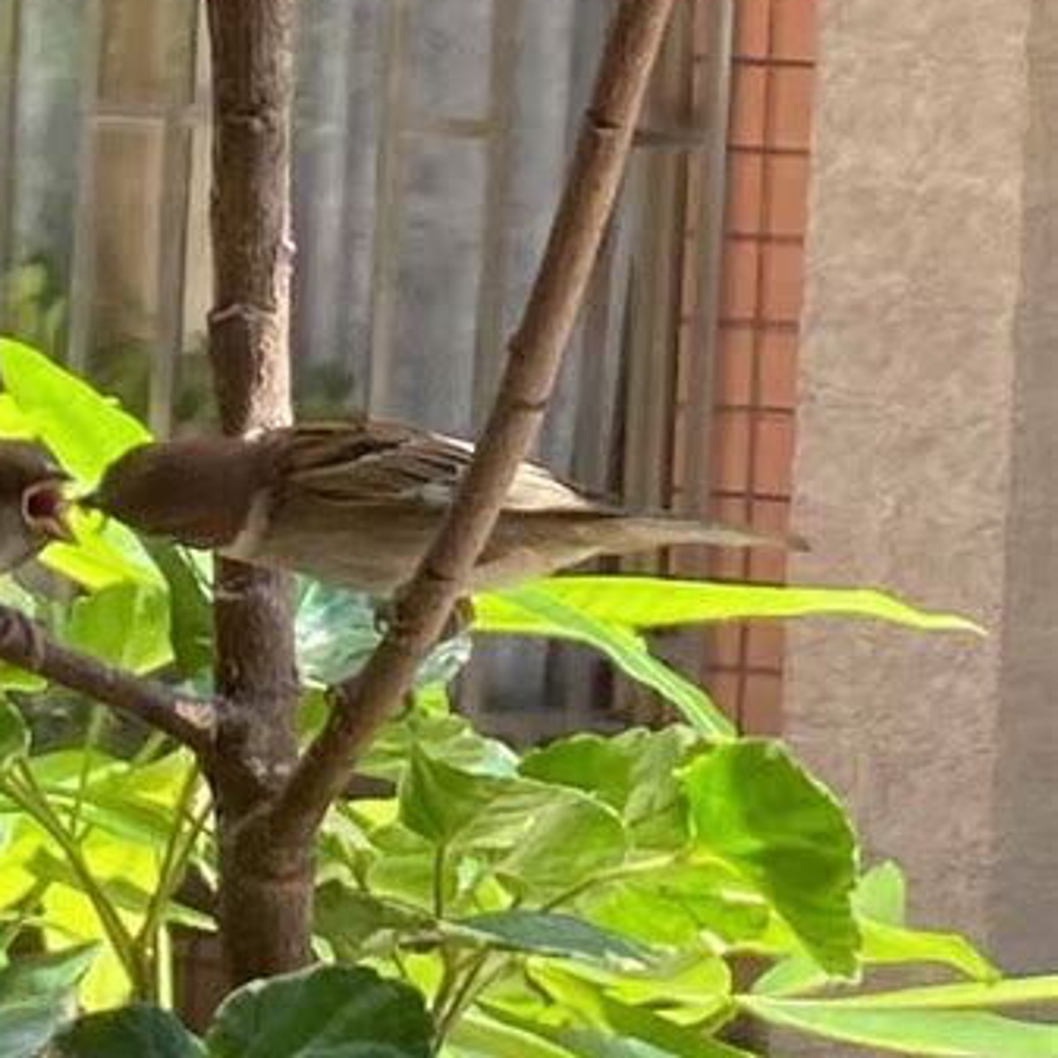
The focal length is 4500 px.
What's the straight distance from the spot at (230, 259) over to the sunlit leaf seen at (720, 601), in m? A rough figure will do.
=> ~0.14 metres
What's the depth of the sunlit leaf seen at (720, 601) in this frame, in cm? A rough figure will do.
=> ~88 centimetres
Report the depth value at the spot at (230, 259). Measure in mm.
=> ~803 millimetres
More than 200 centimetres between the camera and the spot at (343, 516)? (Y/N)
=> N
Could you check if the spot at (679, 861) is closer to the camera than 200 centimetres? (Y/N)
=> Y
